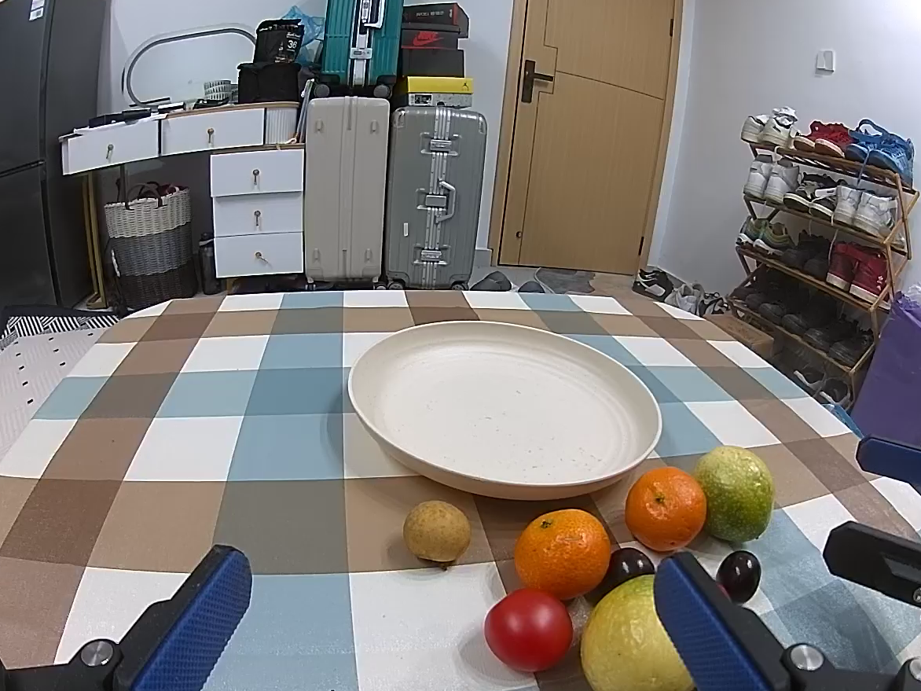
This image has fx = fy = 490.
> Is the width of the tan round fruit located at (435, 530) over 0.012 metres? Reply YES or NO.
YES
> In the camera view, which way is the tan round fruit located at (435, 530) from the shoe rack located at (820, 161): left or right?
Left
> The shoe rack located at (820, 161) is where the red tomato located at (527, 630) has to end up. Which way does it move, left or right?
Right
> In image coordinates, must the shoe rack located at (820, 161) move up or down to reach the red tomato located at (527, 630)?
Down
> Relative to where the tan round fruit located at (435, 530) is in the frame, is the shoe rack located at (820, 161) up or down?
Up
